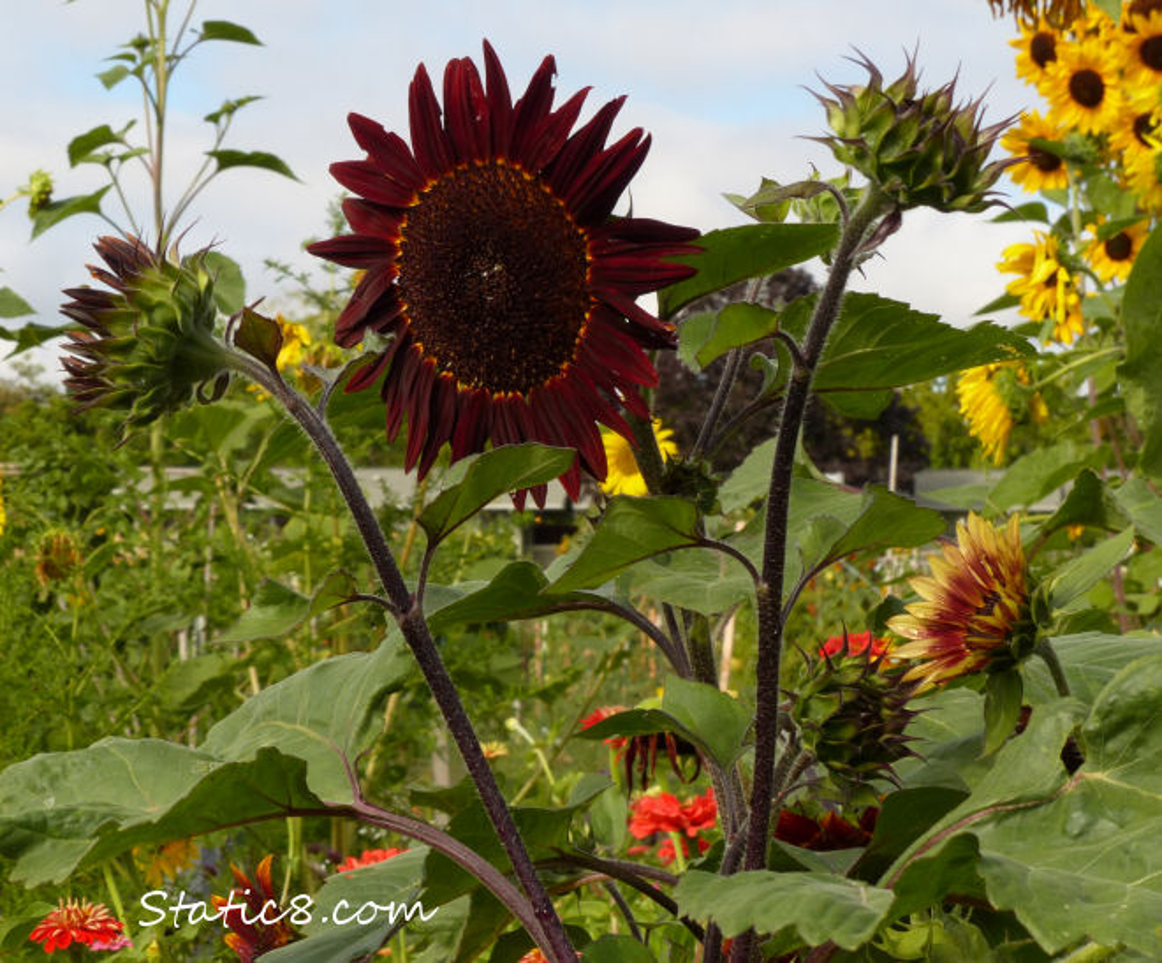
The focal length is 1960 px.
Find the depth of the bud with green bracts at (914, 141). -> The camera is 609 millimetres from the bud with green bracts at (914, 141).
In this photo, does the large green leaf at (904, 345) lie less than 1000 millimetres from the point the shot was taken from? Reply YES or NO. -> YES.
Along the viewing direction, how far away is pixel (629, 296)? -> The camera is 685 millimetres from pixel (629, 296).
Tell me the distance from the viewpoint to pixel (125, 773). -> Around 708 millimetres.
